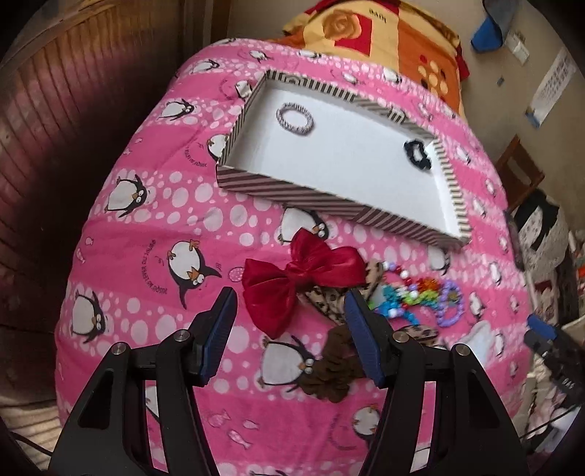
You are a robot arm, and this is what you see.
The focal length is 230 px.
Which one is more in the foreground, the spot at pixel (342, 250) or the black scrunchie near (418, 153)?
The spot at pixel (342, 250).
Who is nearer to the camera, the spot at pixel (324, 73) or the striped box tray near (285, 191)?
The striped box tray near (285, 191).
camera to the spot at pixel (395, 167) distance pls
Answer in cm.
30.0 centimetres.
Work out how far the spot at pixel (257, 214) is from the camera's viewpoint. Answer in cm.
22.1 centimetres.
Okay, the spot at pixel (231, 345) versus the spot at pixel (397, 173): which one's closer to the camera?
The spot at pixel (231, 345).
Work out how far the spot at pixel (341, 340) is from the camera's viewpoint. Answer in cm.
16.5 centimetres.
